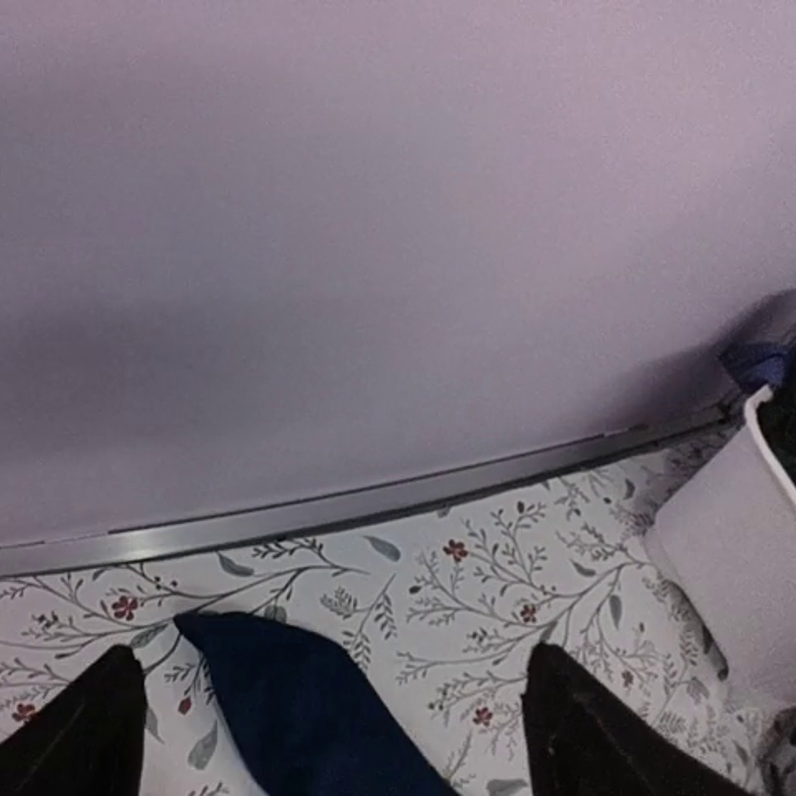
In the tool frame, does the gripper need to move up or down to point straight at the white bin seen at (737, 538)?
Down
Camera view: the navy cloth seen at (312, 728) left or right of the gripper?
Left
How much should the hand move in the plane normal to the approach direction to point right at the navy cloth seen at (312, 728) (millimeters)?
Left: 12mm / down: 216mm
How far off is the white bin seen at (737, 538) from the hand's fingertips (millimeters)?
415mm
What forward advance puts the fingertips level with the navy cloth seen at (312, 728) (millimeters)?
115mm
